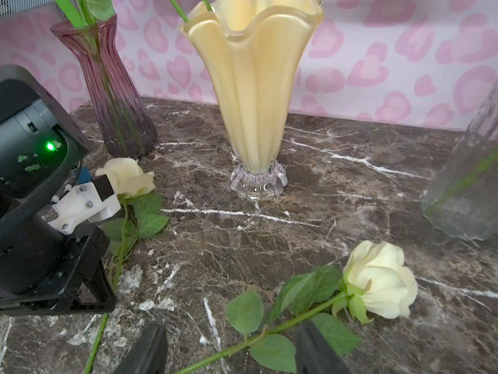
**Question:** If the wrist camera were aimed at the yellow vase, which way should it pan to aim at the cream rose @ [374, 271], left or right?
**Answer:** right

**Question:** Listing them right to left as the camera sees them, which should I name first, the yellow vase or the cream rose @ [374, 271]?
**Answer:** the cream rose

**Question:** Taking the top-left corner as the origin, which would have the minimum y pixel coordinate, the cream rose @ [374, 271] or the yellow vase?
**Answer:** the yellow vase

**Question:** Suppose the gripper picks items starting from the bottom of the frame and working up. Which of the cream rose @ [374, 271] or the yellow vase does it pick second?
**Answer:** the yellow vase

